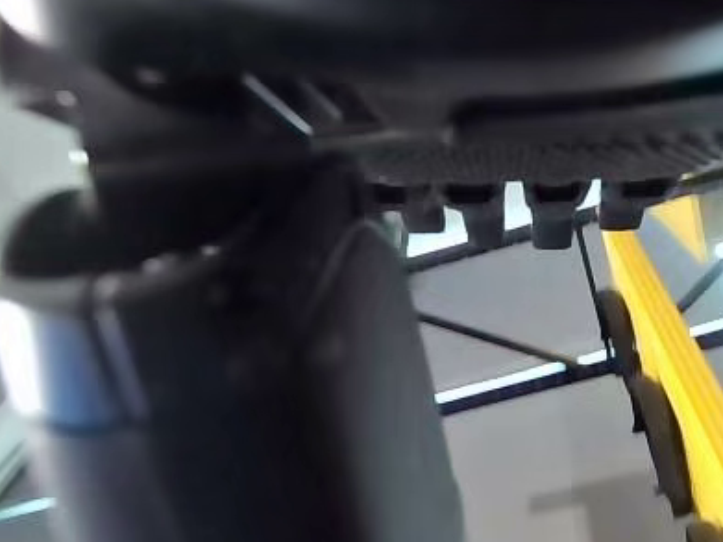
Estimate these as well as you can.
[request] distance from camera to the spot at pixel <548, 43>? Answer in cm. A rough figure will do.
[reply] 5 cm
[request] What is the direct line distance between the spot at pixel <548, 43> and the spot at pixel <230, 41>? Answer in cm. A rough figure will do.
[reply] 4 cm
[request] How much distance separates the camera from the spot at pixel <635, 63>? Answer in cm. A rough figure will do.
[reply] 5 cm
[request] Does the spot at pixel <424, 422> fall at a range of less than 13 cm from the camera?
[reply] yes
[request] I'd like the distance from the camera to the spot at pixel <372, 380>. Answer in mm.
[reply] 63 mm
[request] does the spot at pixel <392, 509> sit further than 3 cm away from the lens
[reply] yes
